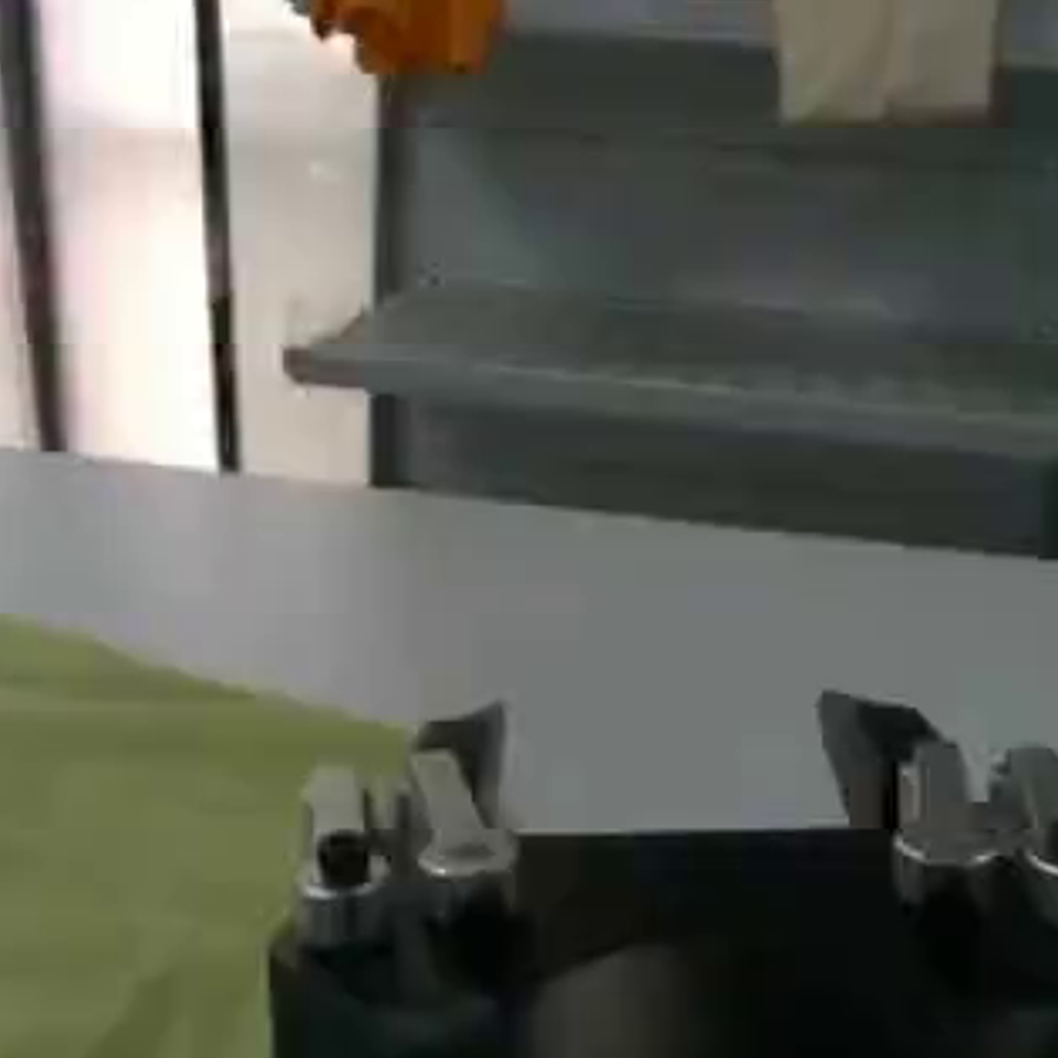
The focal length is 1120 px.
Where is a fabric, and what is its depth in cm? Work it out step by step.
Pixel: (884, 1)
Opposite edges: (776, 30), (995, 30)
Span in the image = 995 − 776 = 219 px
True span ≈ 19.6 cm
Depth = focal length × true span ÷ span in the image = 1120 × 19.6 ÷ 219 = 100.2 cm
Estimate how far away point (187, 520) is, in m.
0.556
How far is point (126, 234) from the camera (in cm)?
180.6
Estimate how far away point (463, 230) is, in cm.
148.9
